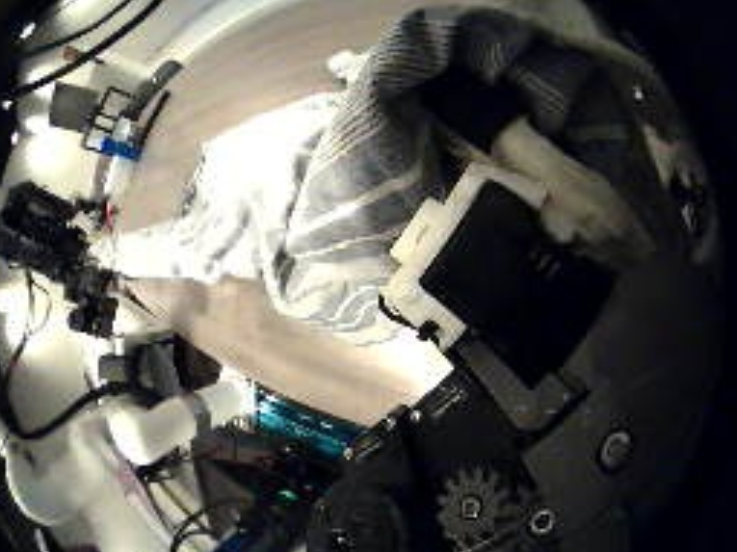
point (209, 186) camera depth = 39.0cm
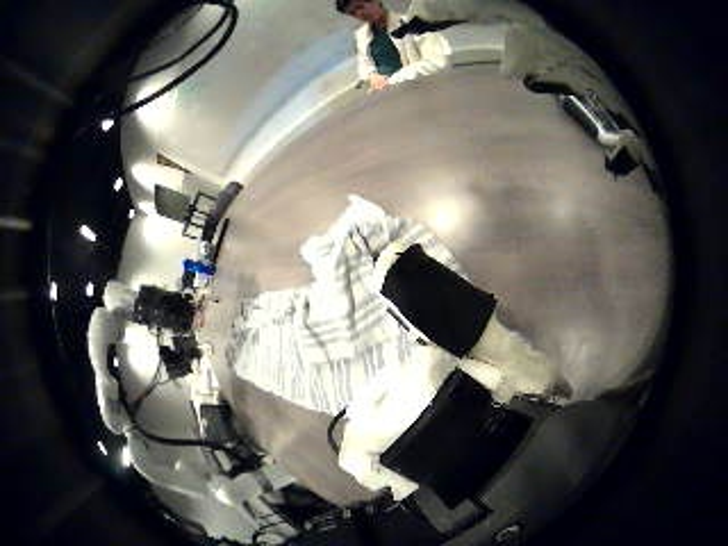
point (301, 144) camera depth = 58.9cm
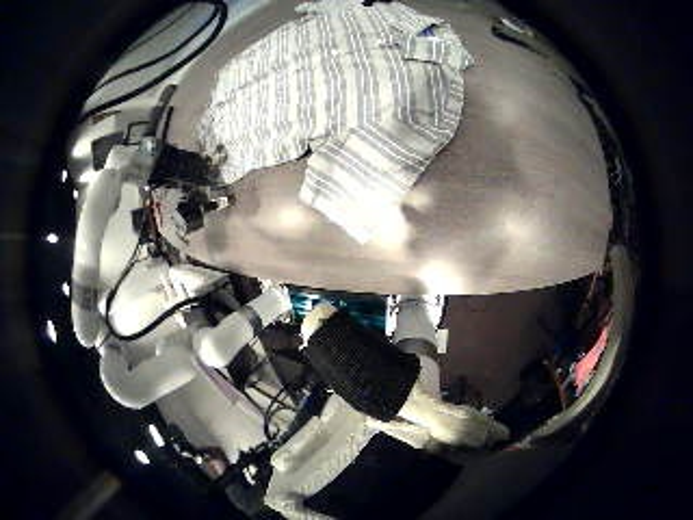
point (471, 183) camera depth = 19.5cm
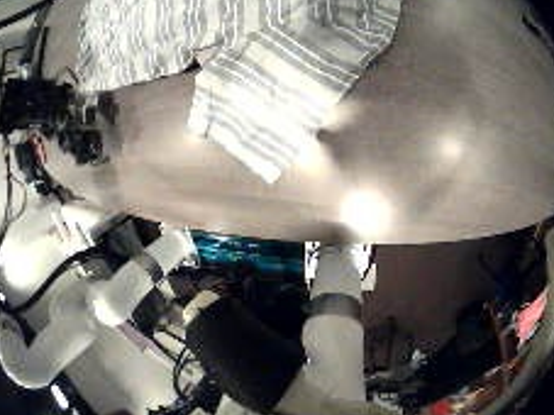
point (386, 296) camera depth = 130.8cm
